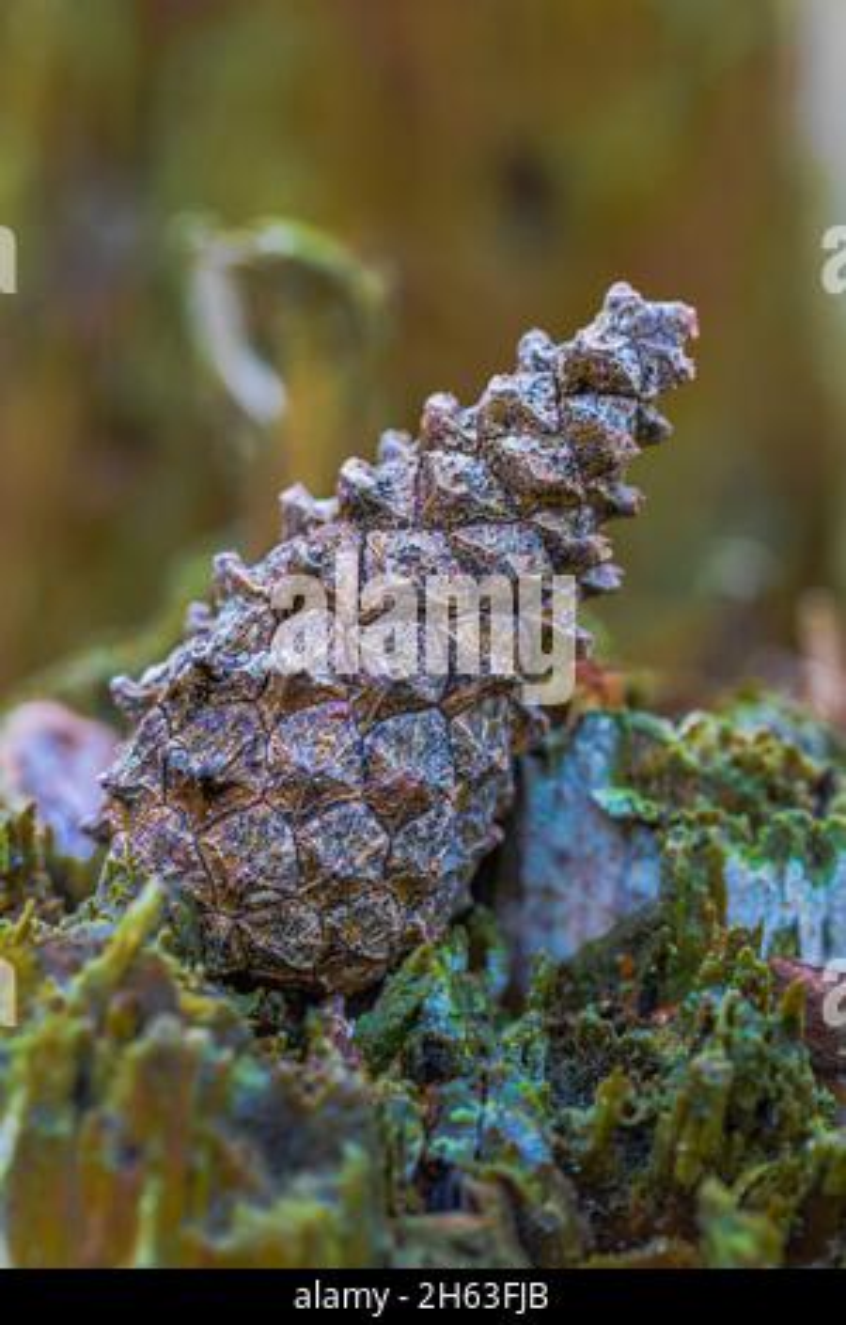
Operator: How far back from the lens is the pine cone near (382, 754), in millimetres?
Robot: Approximately 127 mm.
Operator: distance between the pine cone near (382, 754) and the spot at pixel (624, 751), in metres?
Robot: Approximately 0.027 m.
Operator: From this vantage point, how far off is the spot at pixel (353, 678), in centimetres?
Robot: Approximately 12.7 cm.
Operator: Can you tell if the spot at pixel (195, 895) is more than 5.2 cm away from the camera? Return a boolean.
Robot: True
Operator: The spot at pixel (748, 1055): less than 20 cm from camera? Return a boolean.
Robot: True
